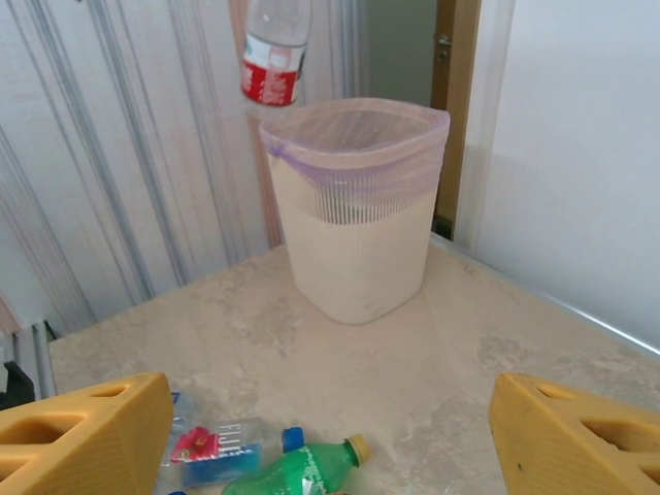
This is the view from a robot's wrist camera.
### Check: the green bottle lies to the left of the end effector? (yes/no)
yes

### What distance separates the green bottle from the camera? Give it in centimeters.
41.4 cm

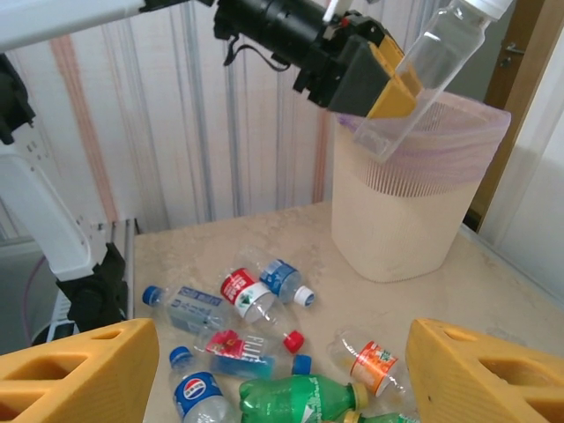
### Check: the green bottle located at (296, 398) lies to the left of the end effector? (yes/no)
no

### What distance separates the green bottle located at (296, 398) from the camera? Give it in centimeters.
41.5 cm

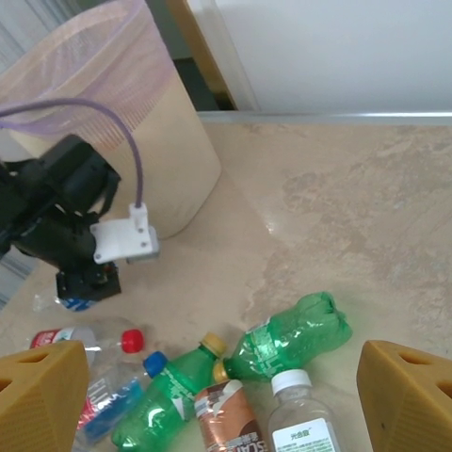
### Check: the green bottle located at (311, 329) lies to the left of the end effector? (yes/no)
no

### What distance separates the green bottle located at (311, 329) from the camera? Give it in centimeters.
38.0 cm

